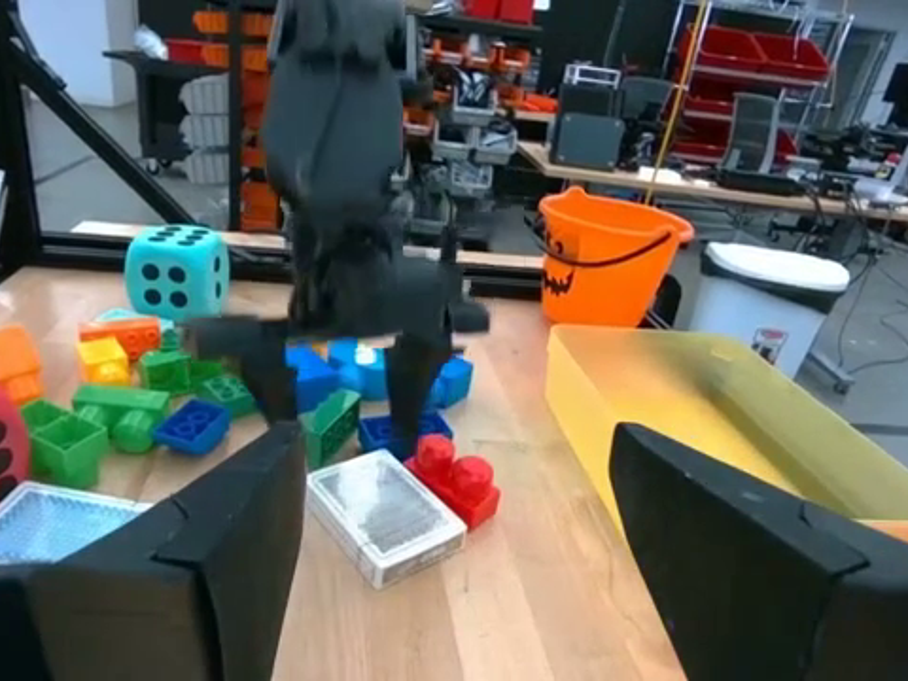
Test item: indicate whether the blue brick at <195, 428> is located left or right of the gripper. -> Left.
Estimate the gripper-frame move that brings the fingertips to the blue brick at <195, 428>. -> Left 15.6 cm, then down 14.7 cm, then forward 27.7 cm.
